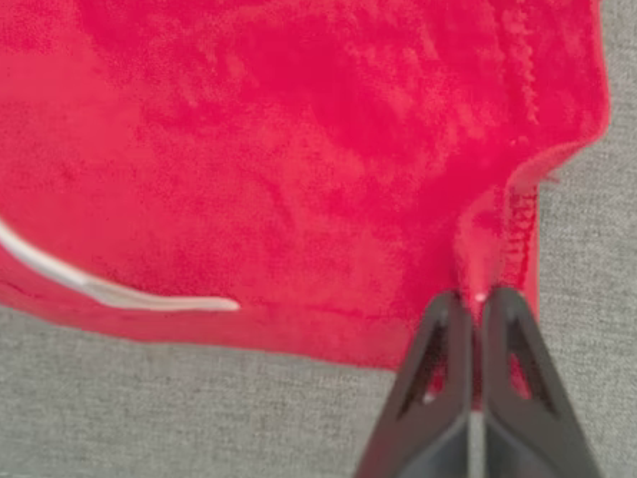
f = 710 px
Between the point at (x=533, y=138) and the point at (x=259, y=231), how much farther out is the latter in m?
0.023 m.
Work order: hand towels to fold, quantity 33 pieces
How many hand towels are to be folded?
33 pieces
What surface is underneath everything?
It is a flat grey surface with a woven, fabric-like texture.
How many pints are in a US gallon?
There are 8 US pints in a US gallon.
Which of the red hem at (x=520, y=208) and the point at (x=125, y=30) is at the front, depth-wise?
The red hem at (x=520, y=208).
Estimate the camera's range to the point at (x=163, y=6). In m, please.
0.171 m.
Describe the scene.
A bright red cloth lies on a grey woven surface, with a curved white strip on its left side. At the lower right, dark gripper fingers are at a folded corner of the cloth.
I'd like the distance from the camera to the point at (x=503, y=23). In m, please.
0.145 m.
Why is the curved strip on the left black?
The curved strip on the left is actually white, not black.
